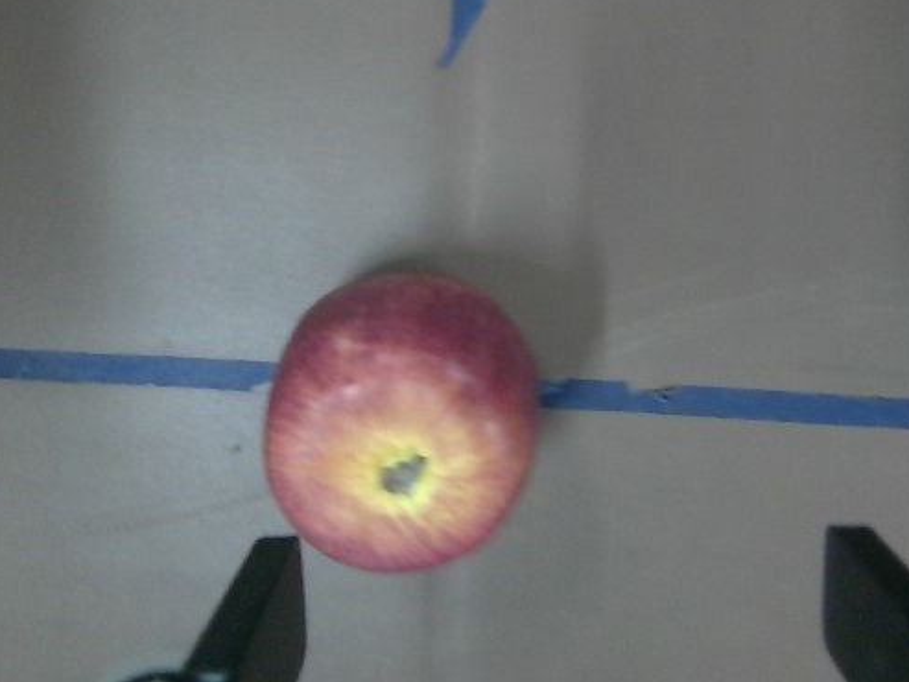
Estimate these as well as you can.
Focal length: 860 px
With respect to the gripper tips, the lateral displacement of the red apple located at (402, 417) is 3.5 cm to the left.
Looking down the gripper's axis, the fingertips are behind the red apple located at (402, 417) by 5.6 cm.
